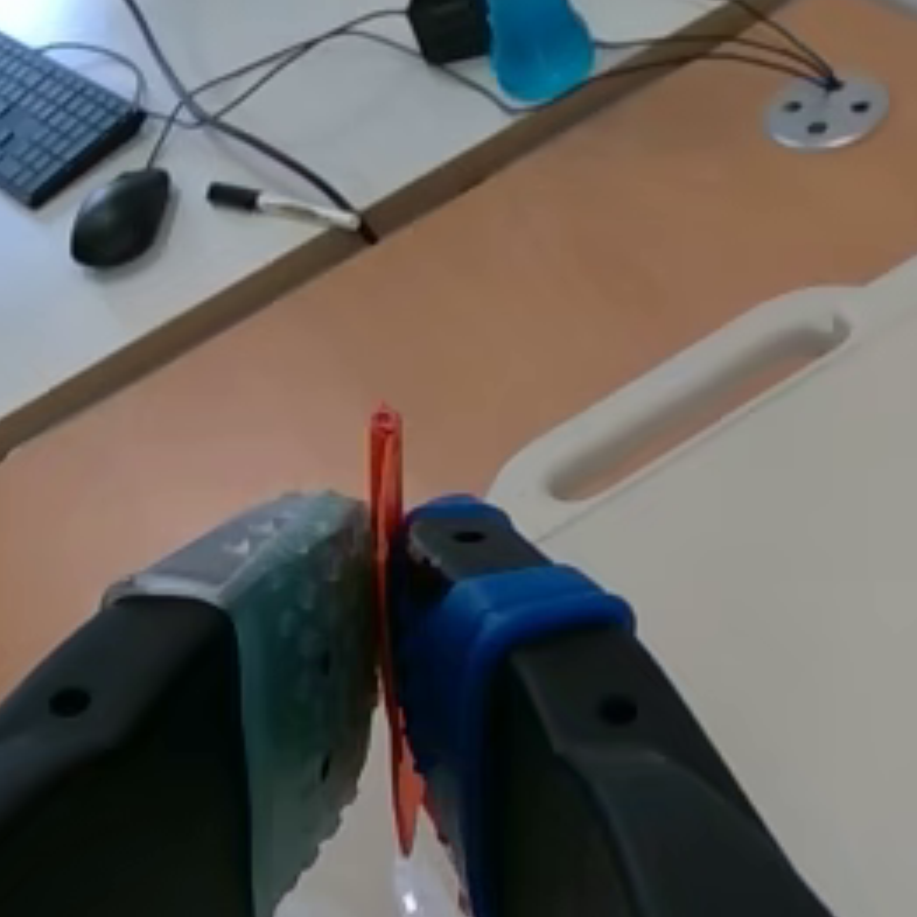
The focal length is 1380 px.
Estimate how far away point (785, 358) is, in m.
0.423
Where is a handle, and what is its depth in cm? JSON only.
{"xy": [586, 456], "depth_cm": 41.3}
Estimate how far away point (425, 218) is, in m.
0.890
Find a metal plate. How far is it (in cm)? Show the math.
Location: (813, 120)
Edges: (768, 113), (887, 113)
Size in the image = 887 - 768 = 119 px
Real size ≈ 7.2 cm
Depth = focal length * real size / size in the image = 1380 * 7.2 / 119 = 83.5 cm
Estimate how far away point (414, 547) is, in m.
0.118
